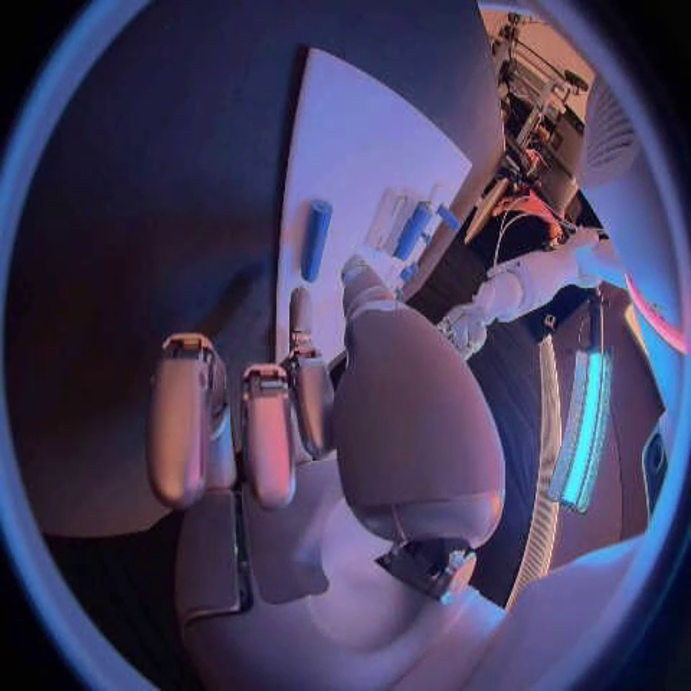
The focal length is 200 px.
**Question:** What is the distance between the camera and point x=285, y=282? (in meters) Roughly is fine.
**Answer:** About 0.15 m.

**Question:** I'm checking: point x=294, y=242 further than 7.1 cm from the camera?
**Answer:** Yes.

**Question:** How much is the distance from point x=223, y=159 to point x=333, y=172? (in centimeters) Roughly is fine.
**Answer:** About 7 cm.

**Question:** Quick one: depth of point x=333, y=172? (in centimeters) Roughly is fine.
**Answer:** About 11 cm.

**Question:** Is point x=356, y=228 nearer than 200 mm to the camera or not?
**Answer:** Yes.

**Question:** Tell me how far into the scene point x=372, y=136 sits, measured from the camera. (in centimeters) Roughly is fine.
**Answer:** About 10 cm.

